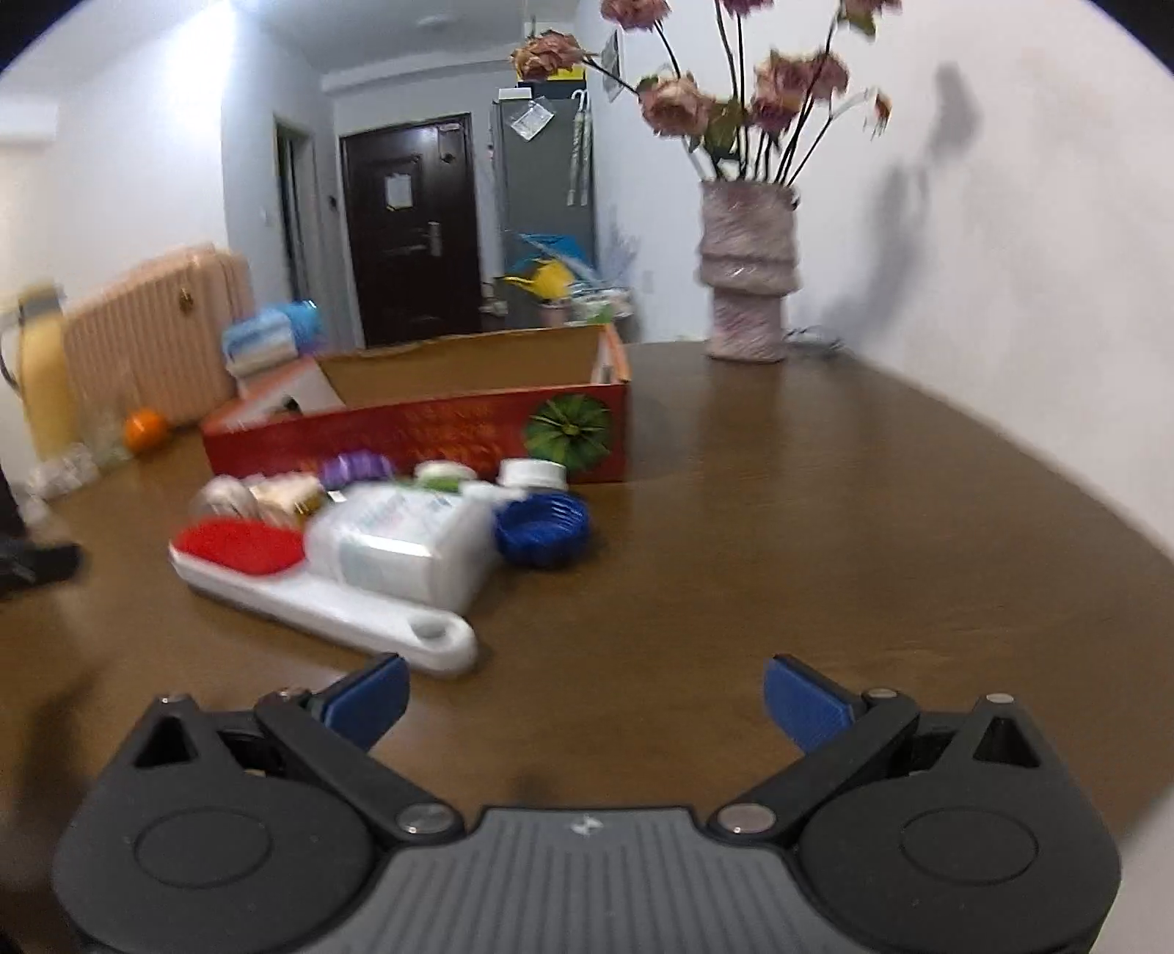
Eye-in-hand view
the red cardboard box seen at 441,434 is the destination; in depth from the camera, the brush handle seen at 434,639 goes farther
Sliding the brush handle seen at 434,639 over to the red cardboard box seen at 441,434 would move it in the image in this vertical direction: up.
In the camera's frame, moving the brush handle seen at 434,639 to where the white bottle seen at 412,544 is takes 0.6 inches left, 1.6 inches up and 0.7 inches forward.
